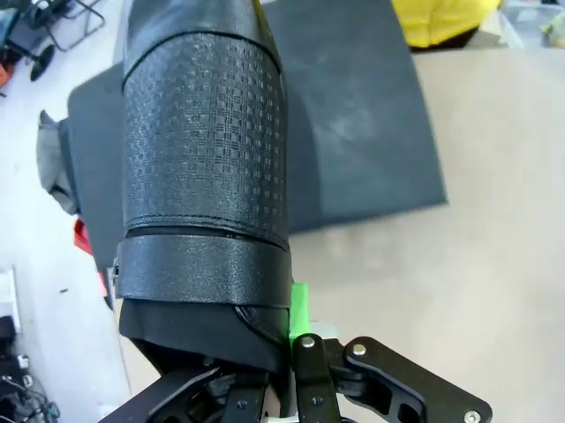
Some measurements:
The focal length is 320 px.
Determine the distance from the textured shoe near (203, 159) to the stand near (354, 133). [centimeters] Use a full sentence. -> The real-world distance between the textured shoe near (203, 159) and the stand near (354, 133) is approximately 23.7 cm.
Compared with the spot at pixel (110, 315), is the textured shoe near (203, 159) farther from the camera? -> no
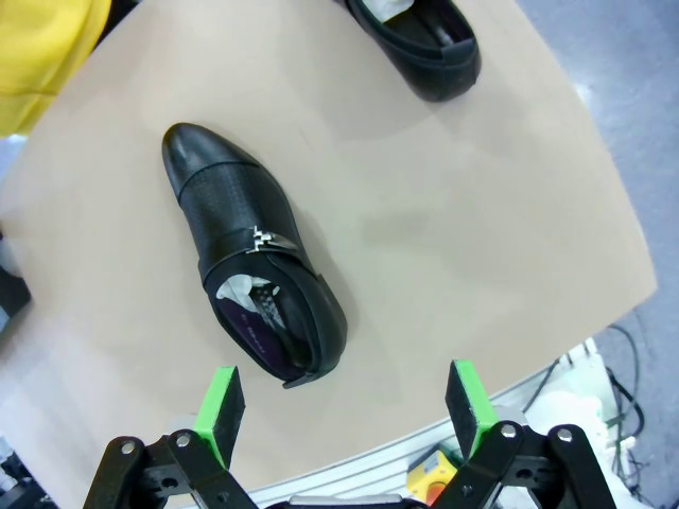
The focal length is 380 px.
Determine the distance from the spot at pixel (649, 420) to the table near (446, 244). [centimeters] Use a full sentence. -> The real-world distance between the spot at pixel (649, 420) and the table near (446, 244) is approximately 161.6 cm.
Compared with the table near (446, 244), is the buckled shoe near (255, 256) farther from the camera? -> no
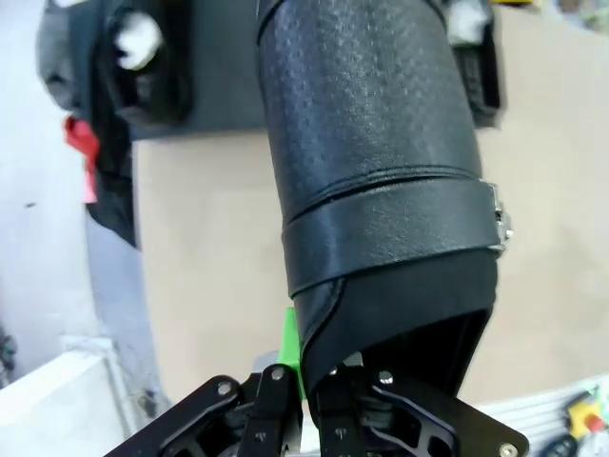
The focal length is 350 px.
Determine the distance from the shoe near (376, 180) to the spot at pixel (60, 218). [centimeters] Use a full sentence. -> The real-world distance between the shoe near (376, 180) and the spot at pixel (60, 218) is approximately 188.1 cm.
Compared with the shoe near (376, 180), is the spot at pixel (31, 190) farther from the camera? -> yes
